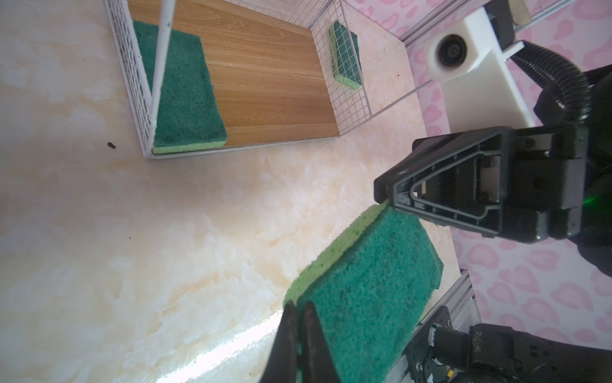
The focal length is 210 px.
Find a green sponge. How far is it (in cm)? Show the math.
Location: (377, 272)
Endpoints: (327, 247), (412, 332)
Size in pixels = √((412 - 327)² + (332 - 247)²) = 120 px
Real size ≈ 7.1 cm
Distance from the camera = focal length · real size / size in pixels = 210 · 7.1 / 120 = 12.4 cm
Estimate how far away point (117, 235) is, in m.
0.191
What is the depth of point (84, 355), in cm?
16.6
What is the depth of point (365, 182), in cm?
42.9
